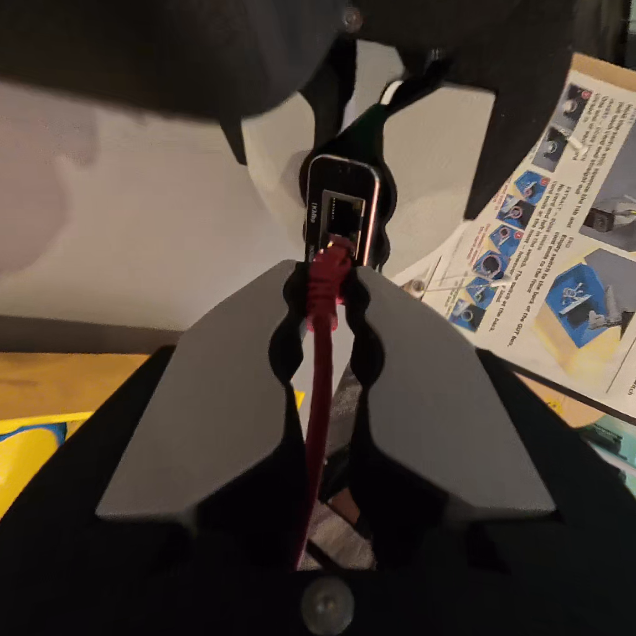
farther of the spot at (97,537) and the spot at (522,307) ... The spot at (522,307)
est. distance the spot at (418,518) to the spot at (505,85) ... 9 centimeters
the spot at (556,534) z distance from camera ... 6 centimeters
the spot at (505,85) depth value ... 10 centimeters
deeper of the spot at (130,326) and the spot at (418,518) ... The spot at (130,326)
measured distance the spot at (97,537) to the spot at (556,534) ... 6 centimeters
